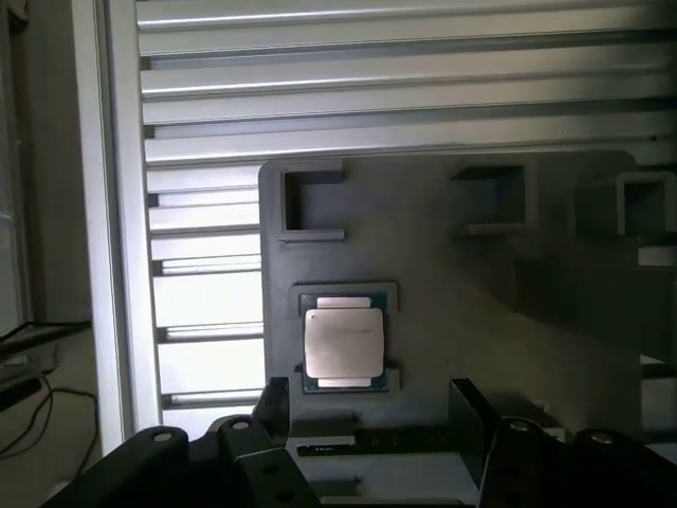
Query: How far does the camera sit from pixel (240, 128)?
Result: Maybe 0.243 meters.
Query: Give the depth of pixel (464, 357) relative to the camera.
Result: About 0.237 meters.
Query: Taking depth into account, what's the distance between pixel (341, 194) and pixel (405, 285)?
Result: I get 0.063 meters.
Query: Work out how far pixel (28, 72) is from the camera's viewpoint.
Result: Its depth is about 1.053 meters.
Query: If I'm looking through this camera, how far away is pixel (256, 179)?
Result: Approximately 0.241 meters.
Query: how far away is pixel (256, 179) from pixel (28, 72)
Result: It's about 1.184 meters.
